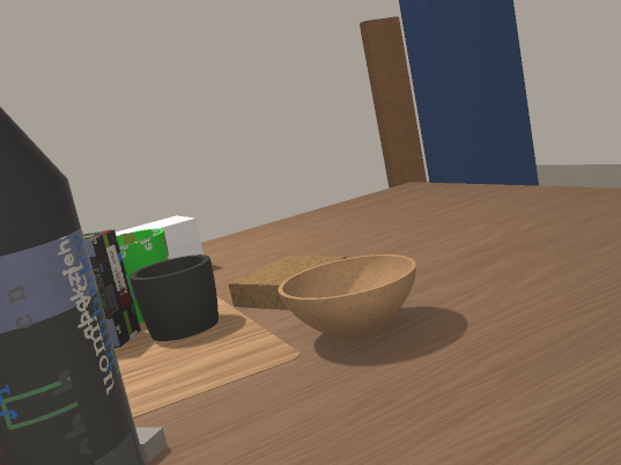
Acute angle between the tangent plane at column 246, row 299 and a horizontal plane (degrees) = 90
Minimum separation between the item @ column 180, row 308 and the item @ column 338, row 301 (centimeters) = 8.0
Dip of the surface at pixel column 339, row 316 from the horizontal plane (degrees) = 59
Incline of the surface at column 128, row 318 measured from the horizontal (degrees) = 90
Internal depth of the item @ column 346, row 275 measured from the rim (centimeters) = 3.2
